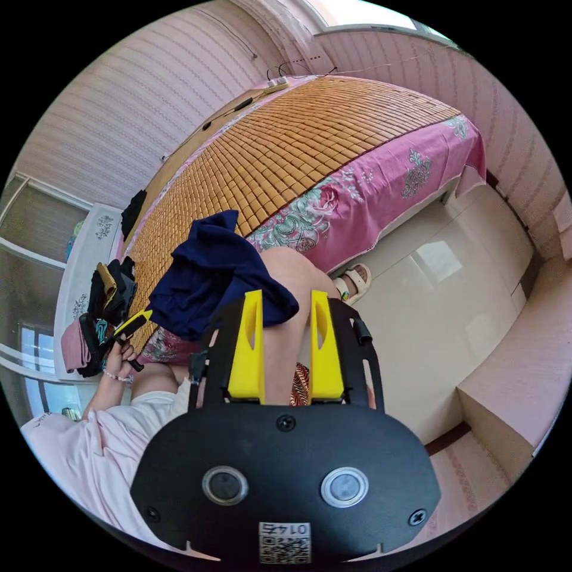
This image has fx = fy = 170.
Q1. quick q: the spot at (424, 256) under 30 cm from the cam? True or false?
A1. False.

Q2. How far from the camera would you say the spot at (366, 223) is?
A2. 37.8 cm.

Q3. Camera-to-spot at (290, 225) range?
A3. 34.3 cm.

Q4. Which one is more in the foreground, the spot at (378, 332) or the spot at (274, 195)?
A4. The spot at (274, 195).

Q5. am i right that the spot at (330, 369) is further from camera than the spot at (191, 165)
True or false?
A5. False.

